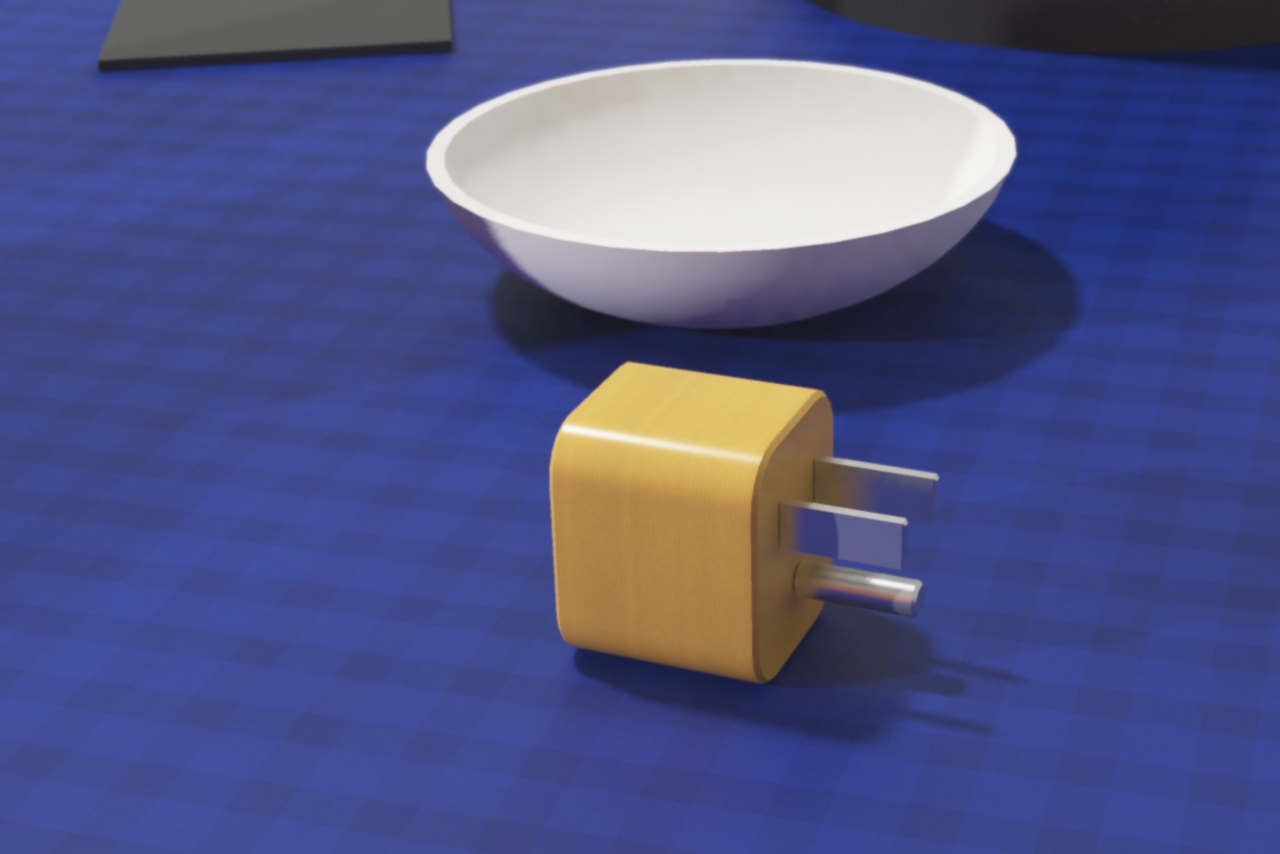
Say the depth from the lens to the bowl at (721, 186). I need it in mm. It's 450 mm away.
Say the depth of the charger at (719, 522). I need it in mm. It's 286 mm away.
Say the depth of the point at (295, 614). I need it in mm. It's 319 mm away.
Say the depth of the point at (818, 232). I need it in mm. It's 431 mm away.
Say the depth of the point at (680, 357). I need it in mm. It's 392 mm away.
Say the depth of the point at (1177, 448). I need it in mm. It's 356 mm away.
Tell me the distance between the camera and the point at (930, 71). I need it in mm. That's 532 mm.
